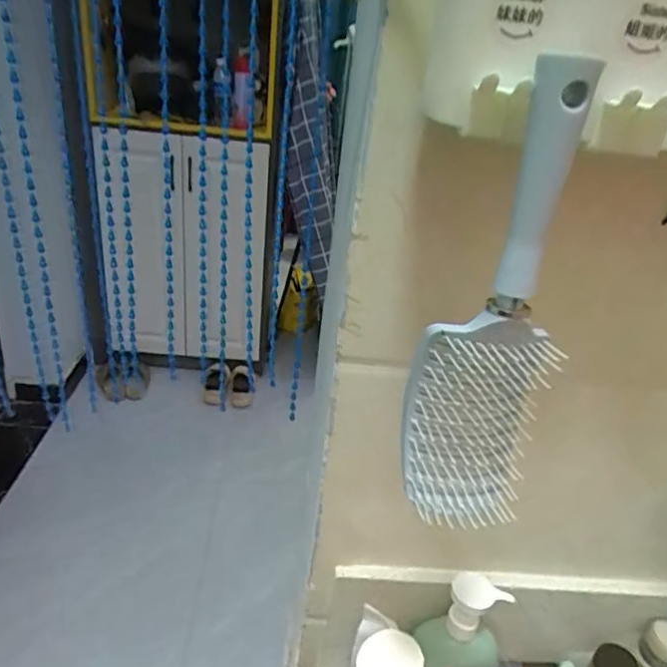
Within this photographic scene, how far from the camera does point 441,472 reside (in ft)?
1.103

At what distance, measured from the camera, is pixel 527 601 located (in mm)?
542

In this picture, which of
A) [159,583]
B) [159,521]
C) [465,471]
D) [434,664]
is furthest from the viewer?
[159,521]

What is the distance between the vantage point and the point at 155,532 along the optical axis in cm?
181.8

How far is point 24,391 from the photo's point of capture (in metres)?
2.410

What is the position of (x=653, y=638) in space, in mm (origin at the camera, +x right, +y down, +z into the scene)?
(304, 290, 538)

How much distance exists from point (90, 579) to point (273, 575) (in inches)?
21.34

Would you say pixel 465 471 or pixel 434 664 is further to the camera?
pixel 434 664

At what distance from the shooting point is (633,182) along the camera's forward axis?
36.5 centimetres

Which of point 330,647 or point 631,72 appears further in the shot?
point 330,647

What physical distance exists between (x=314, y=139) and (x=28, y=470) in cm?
155.3

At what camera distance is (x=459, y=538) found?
20.79 inches

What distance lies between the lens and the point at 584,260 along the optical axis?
39.9cm

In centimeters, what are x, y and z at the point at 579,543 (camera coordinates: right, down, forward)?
(22.9, 19.6, 52.8)

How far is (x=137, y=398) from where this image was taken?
2.476 meters

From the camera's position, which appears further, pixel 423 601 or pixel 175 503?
pixel 175 503

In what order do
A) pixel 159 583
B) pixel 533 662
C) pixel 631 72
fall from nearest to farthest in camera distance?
1. pixel 631 72
2. pixel 533 662
3. pixel 159 583

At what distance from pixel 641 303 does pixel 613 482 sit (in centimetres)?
17.6

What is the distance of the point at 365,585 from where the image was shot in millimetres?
537

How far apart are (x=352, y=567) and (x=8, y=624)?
1418mm

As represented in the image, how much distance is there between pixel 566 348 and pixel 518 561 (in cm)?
22.6

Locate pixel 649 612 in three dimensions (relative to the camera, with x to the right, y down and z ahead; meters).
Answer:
(0.308, 0.272, 0.552)

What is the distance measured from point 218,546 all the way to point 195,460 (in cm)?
42.0
